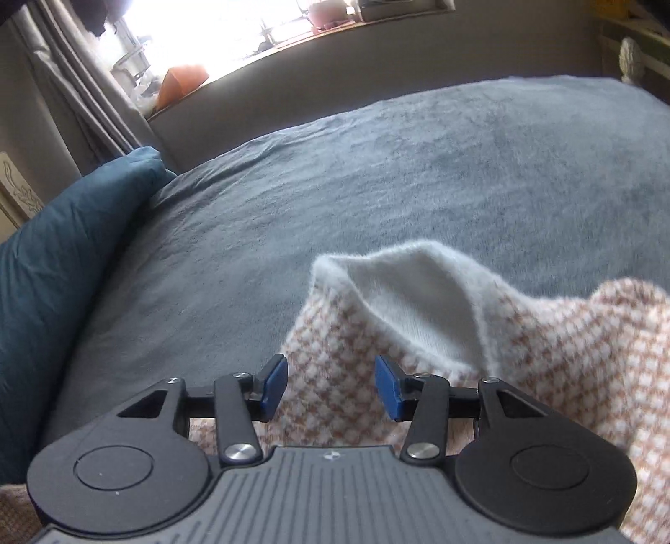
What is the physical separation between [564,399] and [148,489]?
18.8 cm

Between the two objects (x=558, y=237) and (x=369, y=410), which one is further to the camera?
(x=558, y=237)

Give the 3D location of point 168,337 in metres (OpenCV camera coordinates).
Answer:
(-0.201, 0.061, 0.341)

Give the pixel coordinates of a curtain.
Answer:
(75, 84)

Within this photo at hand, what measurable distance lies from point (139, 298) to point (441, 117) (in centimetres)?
56.4

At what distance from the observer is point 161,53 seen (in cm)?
129.2

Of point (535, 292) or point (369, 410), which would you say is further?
point (535, 292)

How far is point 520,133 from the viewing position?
358 mm

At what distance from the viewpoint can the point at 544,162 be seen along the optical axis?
308mm

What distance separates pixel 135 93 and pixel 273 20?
2.798 feet

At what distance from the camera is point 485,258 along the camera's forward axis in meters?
0.258

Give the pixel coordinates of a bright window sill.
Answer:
[292,37]

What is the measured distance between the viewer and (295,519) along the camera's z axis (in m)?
0.042

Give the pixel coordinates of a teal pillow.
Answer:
[63,260]

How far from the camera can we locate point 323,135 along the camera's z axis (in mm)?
534

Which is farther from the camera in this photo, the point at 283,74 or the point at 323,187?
the point at 283,74

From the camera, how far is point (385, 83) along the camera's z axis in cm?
102.0

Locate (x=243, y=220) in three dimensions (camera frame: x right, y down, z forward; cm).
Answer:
(-13.2, -9.7, 43.9)

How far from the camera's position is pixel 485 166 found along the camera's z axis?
0.336 m

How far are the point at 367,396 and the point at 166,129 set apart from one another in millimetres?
1440
